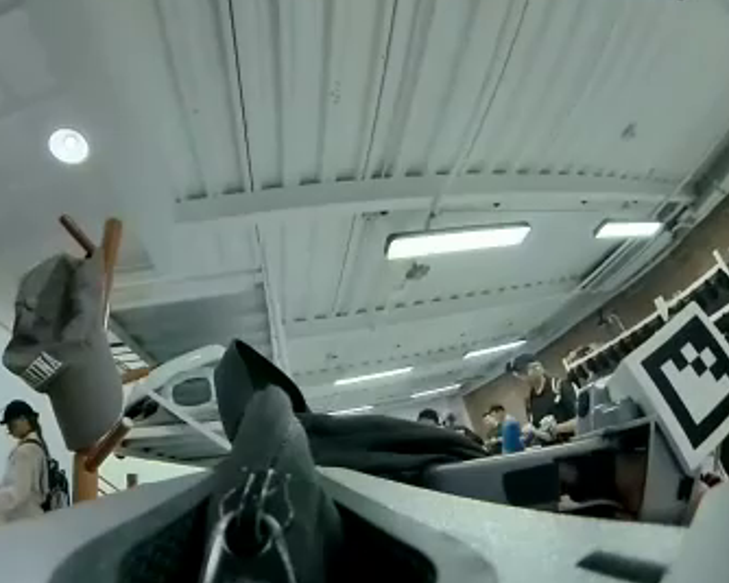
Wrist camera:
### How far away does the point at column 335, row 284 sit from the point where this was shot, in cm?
317.9 cm

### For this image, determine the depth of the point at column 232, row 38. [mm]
1170 mm

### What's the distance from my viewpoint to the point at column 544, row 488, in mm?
154 mm

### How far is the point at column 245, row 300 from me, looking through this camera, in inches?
40.4 in

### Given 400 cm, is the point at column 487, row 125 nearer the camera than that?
yes

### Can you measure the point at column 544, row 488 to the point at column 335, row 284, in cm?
305.3 cm

